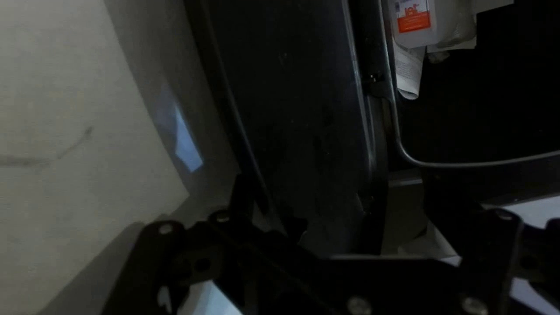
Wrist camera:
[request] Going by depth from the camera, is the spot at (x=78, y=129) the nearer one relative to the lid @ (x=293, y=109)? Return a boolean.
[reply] True
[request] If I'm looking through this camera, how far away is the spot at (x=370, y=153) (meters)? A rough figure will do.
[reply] 0.42
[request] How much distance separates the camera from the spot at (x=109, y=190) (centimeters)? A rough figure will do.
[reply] 11
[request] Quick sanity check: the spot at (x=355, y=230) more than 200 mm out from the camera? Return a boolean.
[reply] True
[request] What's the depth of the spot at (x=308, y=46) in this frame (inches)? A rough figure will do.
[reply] 11
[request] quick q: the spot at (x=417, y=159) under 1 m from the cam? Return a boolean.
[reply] True
